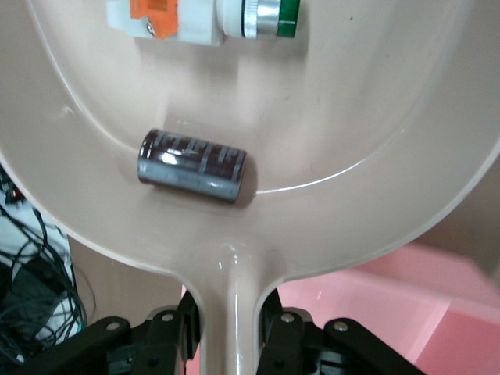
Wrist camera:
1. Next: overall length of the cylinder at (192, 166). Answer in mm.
52 millimeters
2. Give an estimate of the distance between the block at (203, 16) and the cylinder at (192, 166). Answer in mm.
67 millimeters
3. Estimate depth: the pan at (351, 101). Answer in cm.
14.6 centimeters
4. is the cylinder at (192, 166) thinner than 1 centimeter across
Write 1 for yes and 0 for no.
0
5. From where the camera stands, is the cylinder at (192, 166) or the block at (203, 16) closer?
The block
